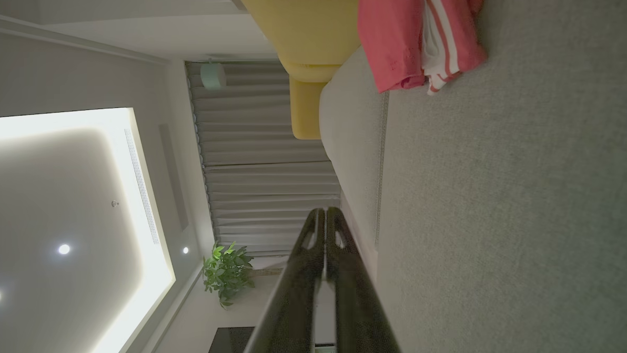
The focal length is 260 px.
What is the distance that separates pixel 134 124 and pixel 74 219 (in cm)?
105.0

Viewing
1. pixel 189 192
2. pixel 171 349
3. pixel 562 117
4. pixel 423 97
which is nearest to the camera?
pixel 562 117

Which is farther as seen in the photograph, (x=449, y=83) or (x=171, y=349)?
(x=171, y=349)

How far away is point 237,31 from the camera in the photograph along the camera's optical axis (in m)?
1.91

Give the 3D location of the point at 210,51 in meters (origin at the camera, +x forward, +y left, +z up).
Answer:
(2.681, 1.015, 1.228)

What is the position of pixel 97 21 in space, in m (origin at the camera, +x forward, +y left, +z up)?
(1.605, 1.286, 0.925)

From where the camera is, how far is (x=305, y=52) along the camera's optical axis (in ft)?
3.71

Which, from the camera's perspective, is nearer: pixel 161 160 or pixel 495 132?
pixel 495 132

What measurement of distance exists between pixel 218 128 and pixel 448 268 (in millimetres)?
3671

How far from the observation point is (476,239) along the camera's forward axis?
0.17 meters

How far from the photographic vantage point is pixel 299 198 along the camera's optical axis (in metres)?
3.81

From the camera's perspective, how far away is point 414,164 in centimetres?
27.1

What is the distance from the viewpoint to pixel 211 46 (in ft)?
7.97

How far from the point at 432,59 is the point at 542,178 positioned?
0.367 feet

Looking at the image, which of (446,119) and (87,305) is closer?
(446,119)

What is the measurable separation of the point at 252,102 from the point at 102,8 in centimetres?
194.5

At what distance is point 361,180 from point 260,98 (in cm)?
306.2

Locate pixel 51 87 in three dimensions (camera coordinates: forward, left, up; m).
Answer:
(1.874, 1.852, 0.633)

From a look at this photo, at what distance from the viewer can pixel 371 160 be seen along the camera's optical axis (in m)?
0.60

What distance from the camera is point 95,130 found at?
212.2cm

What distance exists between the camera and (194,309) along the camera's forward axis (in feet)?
9.77

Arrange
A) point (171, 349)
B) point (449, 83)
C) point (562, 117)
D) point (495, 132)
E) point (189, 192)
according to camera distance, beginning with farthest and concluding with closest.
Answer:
point (189, 192) > point (171, 349) > point (449, 83) > point (495, 132) > point (562, 117)

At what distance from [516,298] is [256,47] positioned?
8.910ft
